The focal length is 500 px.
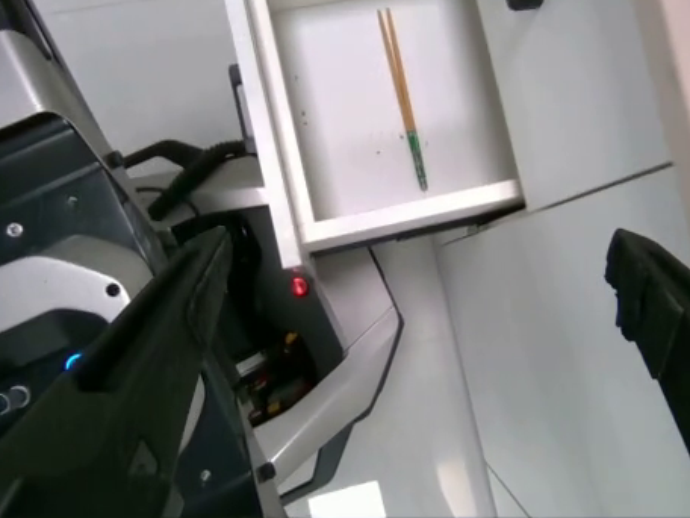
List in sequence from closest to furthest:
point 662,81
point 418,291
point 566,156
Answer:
1. point 662,81
2. point 566,156
3. point 418,291

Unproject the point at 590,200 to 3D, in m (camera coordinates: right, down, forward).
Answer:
(0.170, -0.040, 0.329)

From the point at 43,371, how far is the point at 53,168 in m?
0.10

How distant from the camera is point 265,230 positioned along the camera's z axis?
729mm

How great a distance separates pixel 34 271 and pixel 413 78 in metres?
0.46

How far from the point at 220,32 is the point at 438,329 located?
2.252 feet

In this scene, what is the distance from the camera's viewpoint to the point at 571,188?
0.35m

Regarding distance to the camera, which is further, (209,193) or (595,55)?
(209,193)

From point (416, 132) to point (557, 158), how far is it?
23.2cm

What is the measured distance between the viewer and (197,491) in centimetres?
25.2

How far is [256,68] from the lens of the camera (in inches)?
17.59

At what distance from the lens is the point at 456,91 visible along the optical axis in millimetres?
564

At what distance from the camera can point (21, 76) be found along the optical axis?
0.22m

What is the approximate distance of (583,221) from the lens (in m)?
0.35

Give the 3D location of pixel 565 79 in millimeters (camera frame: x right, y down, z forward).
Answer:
(151, -123, 326)

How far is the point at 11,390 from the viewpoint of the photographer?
0.25 meters

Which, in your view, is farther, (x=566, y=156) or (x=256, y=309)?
(x=256, y=309)

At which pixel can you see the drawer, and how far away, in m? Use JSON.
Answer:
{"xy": [345, 165], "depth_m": 0.607}
